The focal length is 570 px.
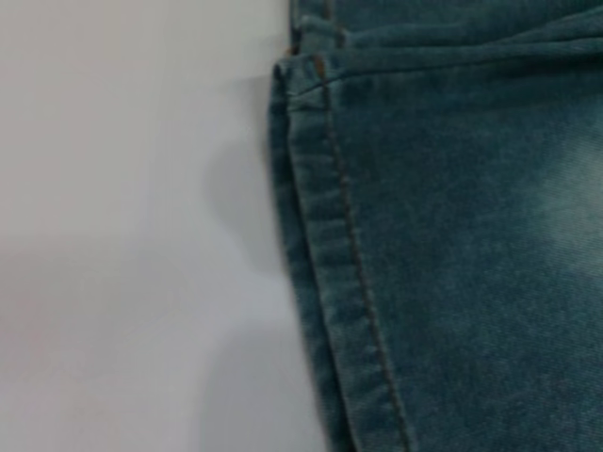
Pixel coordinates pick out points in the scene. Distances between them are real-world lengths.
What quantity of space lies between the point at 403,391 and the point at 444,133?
3.92 inches

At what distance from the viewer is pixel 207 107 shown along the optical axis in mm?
237

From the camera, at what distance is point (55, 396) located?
0.200 metres

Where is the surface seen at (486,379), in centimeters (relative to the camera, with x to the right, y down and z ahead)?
(6.6, 5.2, 20.0)

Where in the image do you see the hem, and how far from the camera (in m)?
[329, 264], 0.215 m

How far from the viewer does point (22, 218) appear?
0.719 feet

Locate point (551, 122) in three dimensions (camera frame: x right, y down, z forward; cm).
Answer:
(10.1, -4.2, 22.7)

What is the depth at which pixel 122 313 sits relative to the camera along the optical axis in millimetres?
209

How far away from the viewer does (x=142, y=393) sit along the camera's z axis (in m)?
0.201

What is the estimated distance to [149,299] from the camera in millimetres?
211

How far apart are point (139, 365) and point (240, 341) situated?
0.036 metres

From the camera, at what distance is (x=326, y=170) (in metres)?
0.223

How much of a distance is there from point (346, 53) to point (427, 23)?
0.142 ft

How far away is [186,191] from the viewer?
0.737ft

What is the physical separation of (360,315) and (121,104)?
12.8 centimetres
